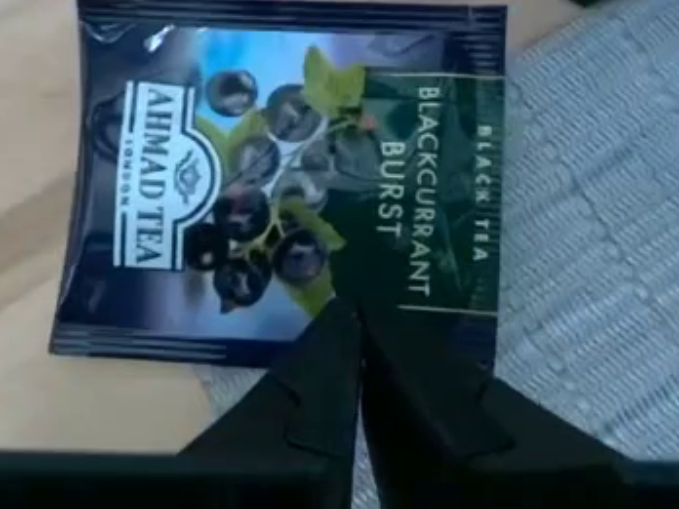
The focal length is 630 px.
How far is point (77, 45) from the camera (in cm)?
12.2
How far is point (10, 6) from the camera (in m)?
0.123
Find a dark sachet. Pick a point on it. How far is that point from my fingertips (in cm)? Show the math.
Where the fingertips would meet: at (337, 327), depth ≈ 11.0 cm
Dark sachet: at (293, 135), depth ≈ 11.0 cm
Ahead = object depth − fingertip depth = 11.0 − 11.0 = 0.0 cm
Right of the fingertips ≈ -0.8 cm
Down from the fingertips ≈ -3.3 cm
Straight-line distance = √(ahead² + right² + down²) = √(0.0² + (-0.8)² + (-3.3)²) = 3.4 cm
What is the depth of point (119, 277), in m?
0.109
